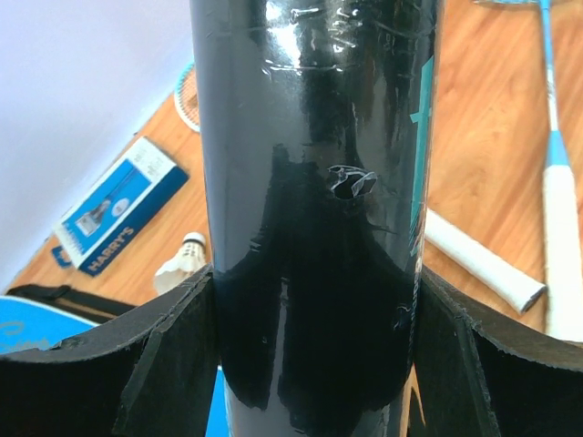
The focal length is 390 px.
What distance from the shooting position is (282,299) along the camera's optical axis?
0.329ft

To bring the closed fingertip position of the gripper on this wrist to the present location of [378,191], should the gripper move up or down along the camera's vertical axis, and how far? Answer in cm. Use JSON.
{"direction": "up", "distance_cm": 2.5}

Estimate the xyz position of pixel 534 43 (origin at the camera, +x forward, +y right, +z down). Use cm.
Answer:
(44.1, 28.7, -20.7)

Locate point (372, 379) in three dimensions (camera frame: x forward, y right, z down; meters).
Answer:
(0.108, 0.023, 0.045)

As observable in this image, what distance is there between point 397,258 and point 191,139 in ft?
1.85

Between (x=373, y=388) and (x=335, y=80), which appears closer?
(x=335, y=80)

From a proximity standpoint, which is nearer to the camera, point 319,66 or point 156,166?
point 319,66

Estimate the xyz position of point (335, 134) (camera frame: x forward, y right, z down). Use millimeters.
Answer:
(85, 10, -18)

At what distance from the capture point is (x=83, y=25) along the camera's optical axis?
0.60 metres

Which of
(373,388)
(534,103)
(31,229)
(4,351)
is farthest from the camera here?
(31,229)

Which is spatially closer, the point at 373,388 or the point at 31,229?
the point at 373,388

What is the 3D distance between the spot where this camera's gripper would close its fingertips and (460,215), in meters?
0.28

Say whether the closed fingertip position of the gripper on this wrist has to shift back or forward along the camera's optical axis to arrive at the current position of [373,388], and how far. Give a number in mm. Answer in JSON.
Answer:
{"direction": "back", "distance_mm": 40}

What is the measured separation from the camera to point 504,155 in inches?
15.43

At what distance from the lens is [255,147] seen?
91 mm

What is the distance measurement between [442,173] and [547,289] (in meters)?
0.16

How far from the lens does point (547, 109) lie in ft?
1.30

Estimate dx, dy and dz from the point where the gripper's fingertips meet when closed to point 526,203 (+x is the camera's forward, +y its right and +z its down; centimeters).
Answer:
(21.0, 21.5, -3.4)

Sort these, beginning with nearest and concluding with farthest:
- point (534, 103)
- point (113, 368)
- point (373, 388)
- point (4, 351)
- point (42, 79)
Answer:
point (113, 368)
point (373, 388)
point (534, 103)
point (4, 351)
point (42, 79)

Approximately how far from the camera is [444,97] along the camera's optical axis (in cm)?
45.8

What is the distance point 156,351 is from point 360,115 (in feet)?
0.21

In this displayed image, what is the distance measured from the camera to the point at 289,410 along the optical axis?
0.11m

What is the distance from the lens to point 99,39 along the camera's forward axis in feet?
2.03

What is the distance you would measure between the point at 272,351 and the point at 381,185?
0.175ft

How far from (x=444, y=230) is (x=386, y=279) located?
287mm

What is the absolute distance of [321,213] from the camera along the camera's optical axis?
0.300ft

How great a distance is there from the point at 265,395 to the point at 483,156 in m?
0.38
